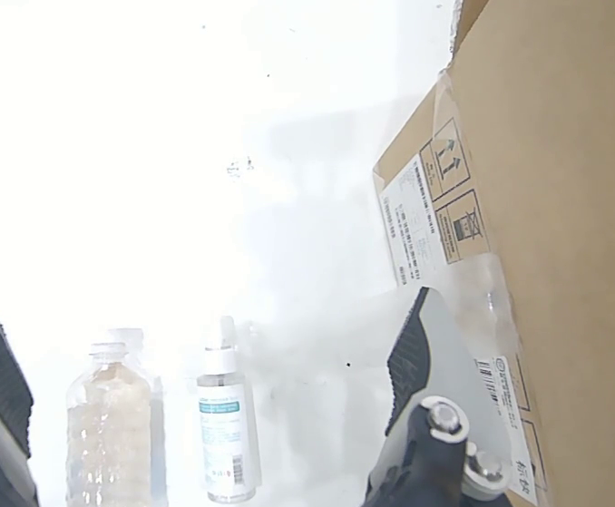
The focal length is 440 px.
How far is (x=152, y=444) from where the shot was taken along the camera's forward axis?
345 mm

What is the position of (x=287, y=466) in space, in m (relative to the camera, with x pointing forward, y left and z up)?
(0.356, 0.015, -0.176)

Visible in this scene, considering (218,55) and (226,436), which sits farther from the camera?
(218,55)

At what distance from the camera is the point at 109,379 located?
338mm

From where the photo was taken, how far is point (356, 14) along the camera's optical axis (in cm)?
41.0

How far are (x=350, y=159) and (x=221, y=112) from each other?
120 mm

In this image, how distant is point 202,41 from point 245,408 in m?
0.325

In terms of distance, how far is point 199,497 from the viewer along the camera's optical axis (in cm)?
34.4

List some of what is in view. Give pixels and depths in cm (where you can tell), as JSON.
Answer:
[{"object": "spray bottle", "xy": [227, 422], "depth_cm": 31.9}, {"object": "clear bottle", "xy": [111, 422]}]

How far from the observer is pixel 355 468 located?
0.362m

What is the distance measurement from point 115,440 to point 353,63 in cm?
38.6

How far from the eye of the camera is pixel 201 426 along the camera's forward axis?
1.064 feet

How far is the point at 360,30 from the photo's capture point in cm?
40.9

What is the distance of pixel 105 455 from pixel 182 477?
2.68 inches

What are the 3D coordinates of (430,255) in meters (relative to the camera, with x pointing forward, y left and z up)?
(0.277, -0.070, -0.001)

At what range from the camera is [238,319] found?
1.206ft
